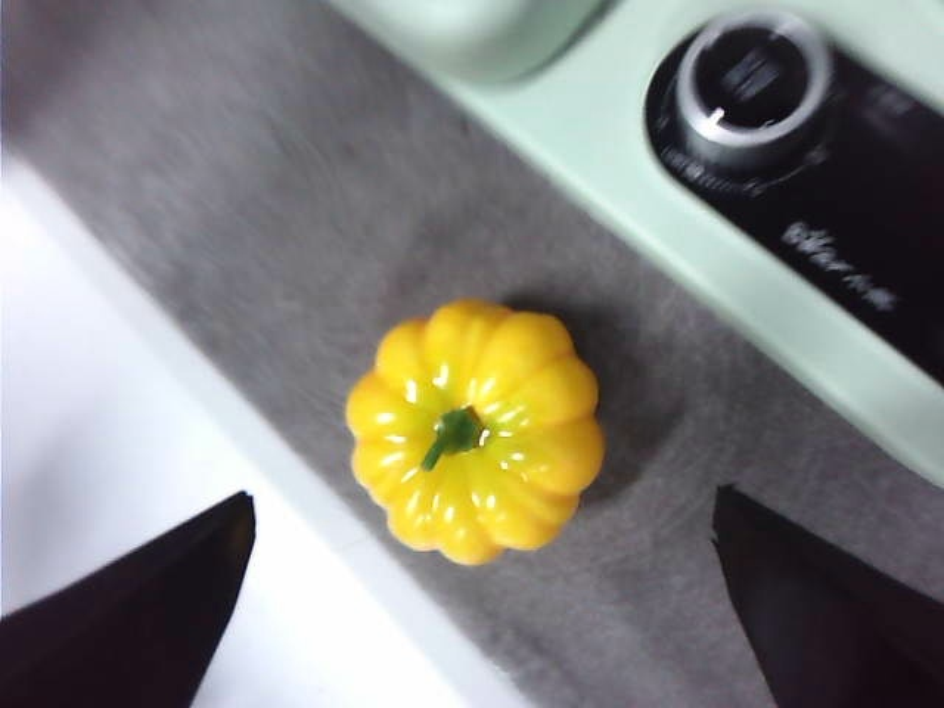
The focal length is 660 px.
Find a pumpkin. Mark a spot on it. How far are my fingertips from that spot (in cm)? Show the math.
Where the fingertips would meet: pixel (489, 511), depth ≈ 12.3 cm
Pumpkin: pixel (475, 431), depth ≈ 19.4 cm
Forward = object depth − fingertip depth = 19.4 − 12.3 = 7.1 cm
Right of the fingertips ≈ -0.3 cm
Down from the fingertips ≈ -0.6 cm
Total distance = √(forward² + right² + down²) = √(7.1² + (-0.3)² + (-0.6)²) = 7.1 cm
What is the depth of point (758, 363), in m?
0.22
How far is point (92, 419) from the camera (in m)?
0.30
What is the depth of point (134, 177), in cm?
30.1
